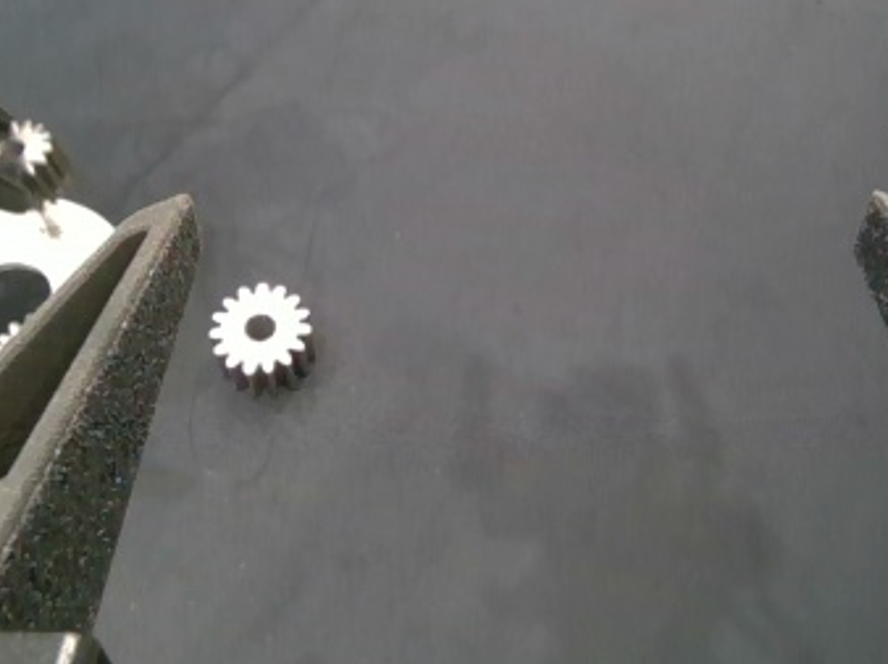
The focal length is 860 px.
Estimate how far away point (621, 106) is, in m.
0.562
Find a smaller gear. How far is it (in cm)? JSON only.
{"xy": [261, 334], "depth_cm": 44.7}
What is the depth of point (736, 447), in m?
0.445
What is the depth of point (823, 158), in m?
0.548
